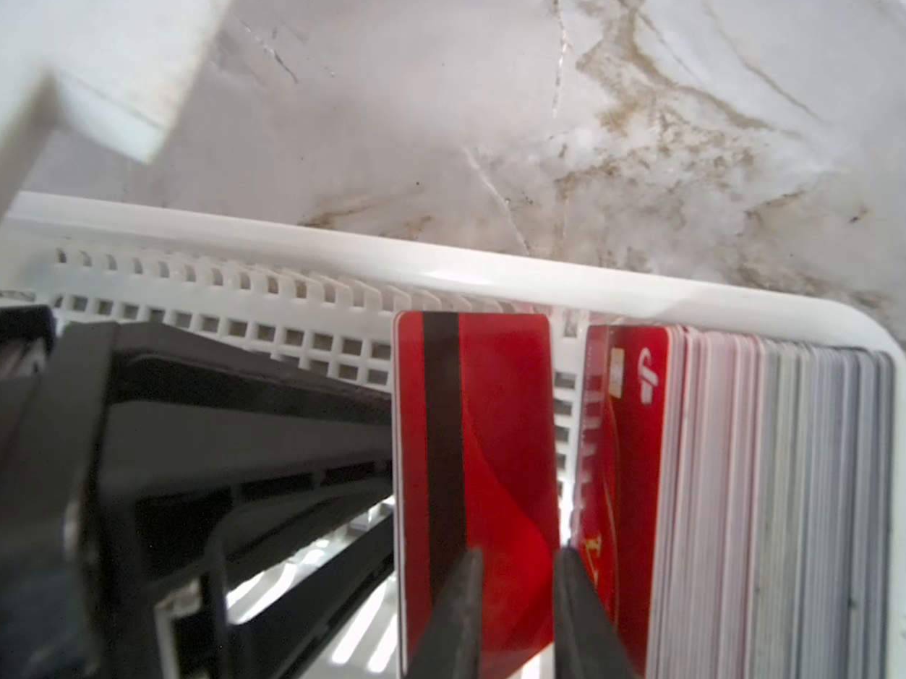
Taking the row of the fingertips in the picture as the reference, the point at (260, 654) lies below it.
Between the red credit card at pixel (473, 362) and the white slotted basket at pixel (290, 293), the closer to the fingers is the red credit card.
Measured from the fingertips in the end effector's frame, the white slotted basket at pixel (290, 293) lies 2.9 inches left, 0.8 inches up and 3.0 inches forward.
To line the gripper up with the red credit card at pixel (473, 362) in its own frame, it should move 0.4 inches left and 1.4 inches up.
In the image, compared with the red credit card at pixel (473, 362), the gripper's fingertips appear lower.
